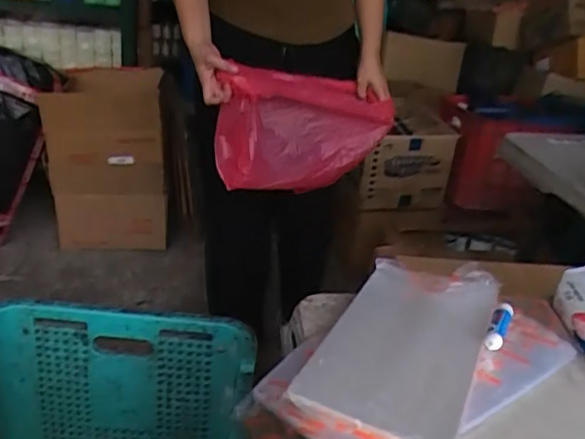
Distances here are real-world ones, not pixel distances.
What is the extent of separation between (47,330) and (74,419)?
0.159 metres

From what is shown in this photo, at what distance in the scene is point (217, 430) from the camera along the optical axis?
35.46 inches

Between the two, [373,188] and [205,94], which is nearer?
[205,94]

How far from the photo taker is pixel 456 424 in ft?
1.574

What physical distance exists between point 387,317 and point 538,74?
2318 millimetres

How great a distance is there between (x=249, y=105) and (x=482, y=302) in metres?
0.647

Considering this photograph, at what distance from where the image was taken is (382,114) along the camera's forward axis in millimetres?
1316

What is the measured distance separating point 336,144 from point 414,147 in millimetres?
647

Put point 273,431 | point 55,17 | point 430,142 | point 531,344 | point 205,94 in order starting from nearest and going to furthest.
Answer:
point 273,431, point 531,344, point 205,94, point 430,142, point 55,17

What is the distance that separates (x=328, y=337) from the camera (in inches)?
21.49

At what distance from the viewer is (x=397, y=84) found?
2031 millimetres

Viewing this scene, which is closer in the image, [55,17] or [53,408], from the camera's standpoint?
[53,408]

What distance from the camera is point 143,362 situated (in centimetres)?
85.3

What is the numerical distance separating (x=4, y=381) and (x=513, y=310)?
66.9cm

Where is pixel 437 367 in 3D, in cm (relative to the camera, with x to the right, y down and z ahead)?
(12.5, 12.8, 52.8)

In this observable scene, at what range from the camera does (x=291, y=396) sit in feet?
1.561

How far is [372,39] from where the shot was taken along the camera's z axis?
49.73 inches

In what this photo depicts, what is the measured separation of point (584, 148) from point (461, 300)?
72.7 centimetres

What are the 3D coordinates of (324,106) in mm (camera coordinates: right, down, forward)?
(65, -231, 1248)

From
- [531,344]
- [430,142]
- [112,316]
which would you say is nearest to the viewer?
[531,344]

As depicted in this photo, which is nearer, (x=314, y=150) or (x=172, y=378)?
(x=172, y=378)

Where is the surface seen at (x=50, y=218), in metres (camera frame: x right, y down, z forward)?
(-0.880, -0.005, 2.225)

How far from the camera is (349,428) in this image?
46.0 centimetres
